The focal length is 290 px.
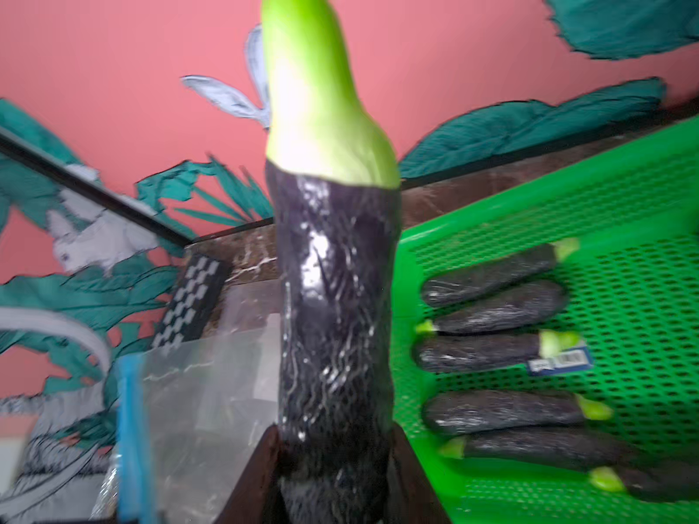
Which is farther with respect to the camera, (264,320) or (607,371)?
(264,320)

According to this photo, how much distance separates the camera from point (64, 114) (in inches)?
19.32

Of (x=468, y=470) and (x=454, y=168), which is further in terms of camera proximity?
(x=454, y=168)

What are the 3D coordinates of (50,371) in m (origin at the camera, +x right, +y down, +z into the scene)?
(-0.641, 0.218, 0.576)

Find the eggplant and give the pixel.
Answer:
(334, 295)

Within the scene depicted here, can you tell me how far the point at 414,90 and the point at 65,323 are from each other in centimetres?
81.9

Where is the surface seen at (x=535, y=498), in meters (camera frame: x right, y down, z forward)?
(0.153, 0.183, 0.250)

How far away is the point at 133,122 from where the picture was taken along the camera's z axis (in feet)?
1.607

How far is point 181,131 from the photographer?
0.496m

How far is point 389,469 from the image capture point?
0.070 m

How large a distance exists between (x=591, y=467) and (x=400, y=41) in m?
0.419

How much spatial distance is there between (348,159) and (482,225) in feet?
0.951

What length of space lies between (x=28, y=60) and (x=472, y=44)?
621 millimetres

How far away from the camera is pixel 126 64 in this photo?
403 millimetres

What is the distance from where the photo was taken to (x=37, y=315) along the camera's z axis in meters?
0.567

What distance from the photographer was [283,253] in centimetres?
6.8

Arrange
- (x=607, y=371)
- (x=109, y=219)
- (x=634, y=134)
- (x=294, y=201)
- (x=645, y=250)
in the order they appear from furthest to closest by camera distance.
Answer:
1. (x=109, y=219)
2. (x=634, y=134)
3. (x=645, y=250)
4. (x=607, y=371)
5. (x=294, y=201)

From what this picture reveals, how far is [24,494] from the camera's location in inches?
20.65
